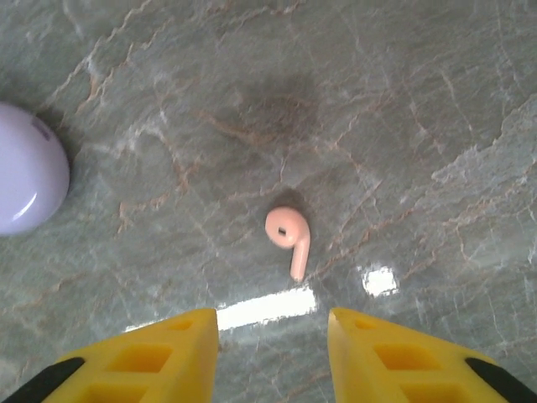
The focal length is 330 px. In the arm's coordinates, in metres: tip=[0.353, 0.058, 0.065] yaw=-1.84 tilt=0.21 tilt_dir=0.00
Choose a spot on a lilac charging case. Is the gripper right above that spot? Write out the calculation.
Lilac charging case: at (34, 167)
Going straight down, the gripper lands at: (279, 252)
Error right in the picture ≈ -0.085 m
Error up in the picture ≈ 0.040 m
Picture right, in the arm's axes = (cos(yaw), sin(yaw)) = (cos(-1.84), sin(-1.84)) = (-0.266, -0.964)
Picture up, in the arm's axes = (-sin(yaw), cos(yaw)) = (0.964, -0.266)
Move = error right × picture right + error up × picture up = -0.085 × (-0.266, -0.964) + 0.040 × (0.964, -0.266) = (0.061, 0.071) m
New position = tip + move = (0.353, 0.058) + (0.061, 0.071) = (0.414, 0.129) m
Length of the move = √(0.061² + 0.071²) = 0.094 m
Lined up (within 0.02 m)? 0.094 ≥ 0.02, so no
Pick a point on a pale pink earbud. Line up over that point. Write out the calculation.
Pale pink earbud: at (286, 226)
Going straight down, the gripper lands at: (279, 252)
Error right in the picture ≈ 0.004 m
Error up in the picture ≈ 0.017 m
Picture right, in the arm's axes = (cos(yaw), sin(yaw)) = (cos(-1.84), sin(-1.84)) = (-0.266, -0.964)
Picture up, in the arm's axes = (-sin(yaw), cos(yaw)) = (0.964, -0.266)
Move = error right × picture right + error up × picture up = 0.004 × (-0.266, -0.964) + 0.017 × (0.964, -0.266) = (0.015, -0.008) m
New position = tip + move = (0.353, 0.058) + (0.015, -0.008) = (0.368, 0.050) m
Length of the move = √(0.015² + (-0.008)²) = 0.017 m
Lined up before moving (within 0.02 m)? 0.017 < 0.02, so yes
